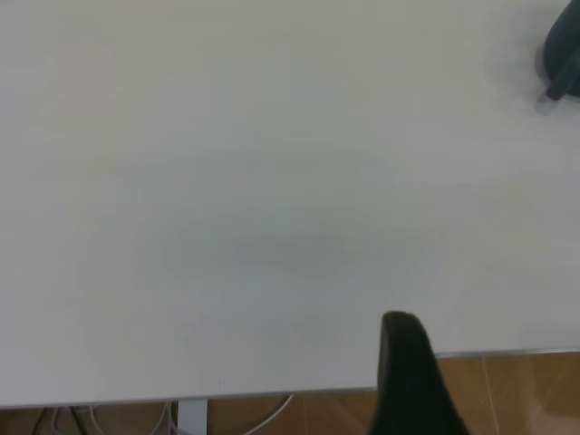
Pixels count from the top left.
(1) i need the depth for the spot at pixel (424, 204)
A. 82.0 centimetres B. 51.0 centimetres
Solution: B.
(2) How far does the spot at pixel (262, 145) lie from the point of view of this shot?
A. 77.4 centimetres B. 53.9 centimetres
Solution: B.
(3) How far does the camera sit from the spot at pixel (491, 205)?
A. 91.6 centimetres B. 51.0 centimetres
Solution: B.
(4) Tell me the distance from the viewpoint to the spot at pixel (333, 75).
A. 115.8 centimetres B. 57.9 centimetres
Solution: B.
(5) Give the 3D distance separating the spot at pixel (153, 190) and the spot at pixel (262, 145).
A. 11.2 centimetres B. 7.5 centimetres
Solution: A.
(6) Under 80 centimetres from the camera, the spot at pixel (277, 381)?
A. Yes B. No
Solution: A.
